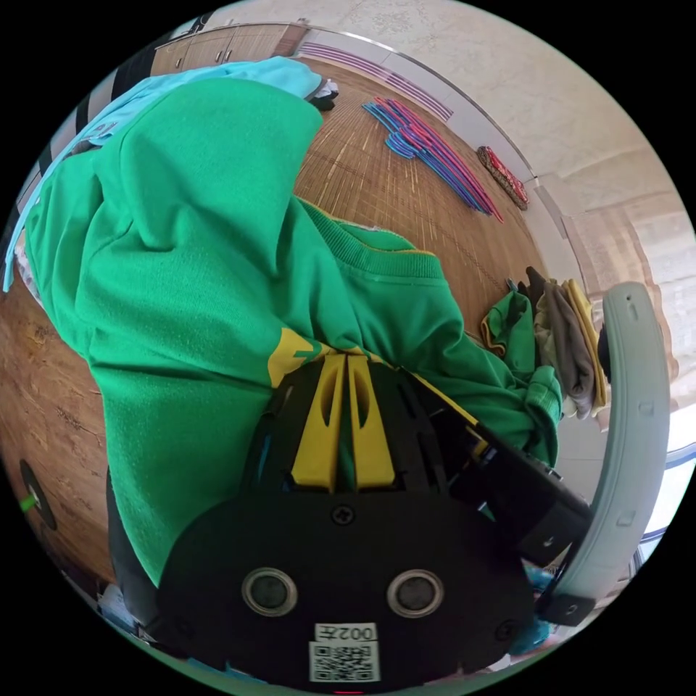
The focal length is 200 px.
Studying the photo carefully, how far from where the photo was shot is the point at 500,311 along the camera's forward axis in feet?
1.052

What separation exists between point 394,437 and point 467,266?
1.329 feet

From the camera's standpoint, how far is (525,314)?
1.018ft

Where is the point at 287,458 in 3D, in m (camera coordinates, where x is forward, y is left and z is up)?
(0.066, 0.023, -0.038)

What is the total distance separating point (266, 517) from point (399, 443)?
0.052 metres

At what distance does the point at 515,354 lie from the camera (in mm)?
287

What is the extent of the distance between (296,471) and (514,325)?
1.368 feet

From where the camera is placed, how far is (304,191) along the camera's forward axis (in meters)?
0.196

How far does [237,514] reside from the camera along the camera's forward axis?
0.141ft

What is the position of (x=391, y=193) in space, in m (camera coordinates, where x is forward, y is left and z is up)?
(0.277, -0.067, 0.268)

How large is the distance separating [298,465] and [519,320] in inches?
16.98

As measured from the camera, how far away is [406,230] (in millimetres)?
269

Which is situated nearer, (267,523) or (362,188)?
(267,523)

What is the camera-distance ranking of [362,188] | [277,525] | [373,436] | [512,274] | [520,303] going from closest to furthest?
[277,525], [373,436], [362,188], [520,303], [512,274]

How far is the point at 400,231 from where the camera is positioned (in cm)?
26.2

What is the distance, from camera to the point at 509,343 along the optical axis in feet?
0.961

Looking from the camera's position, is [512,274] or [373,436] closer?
[373,436]

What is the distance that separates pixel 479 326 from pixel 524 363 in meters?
0.118

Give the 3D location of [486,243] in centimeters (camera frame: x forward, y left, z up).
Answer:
(45.7, -38.6, 31.1)

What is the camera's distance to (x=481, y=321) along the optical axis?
32.5 centimetres

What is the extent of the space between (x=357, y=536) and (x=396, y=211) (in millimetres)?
360

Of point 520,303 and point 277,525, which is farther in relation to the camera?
point 520,303

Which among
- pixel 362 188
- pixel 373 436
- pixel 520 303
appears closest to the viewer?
pixel 373 436
